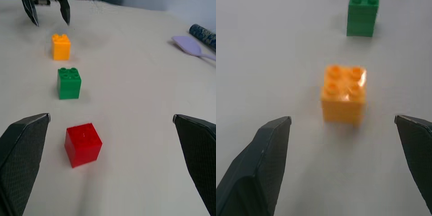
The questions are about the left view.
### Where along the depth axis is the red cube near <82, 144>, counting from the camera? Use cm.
approximately 17.7 cm

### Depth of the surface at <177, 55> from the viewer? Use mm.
approximately 500 mm

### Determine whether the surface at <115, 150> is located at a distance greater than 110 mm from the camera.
yes

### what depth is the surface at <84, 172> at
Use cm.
approximately 19.4 cm

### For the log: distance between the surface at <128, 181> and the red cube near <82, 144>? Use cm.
approximately 6.9 cm

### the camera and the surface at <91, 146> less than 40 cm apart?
yes

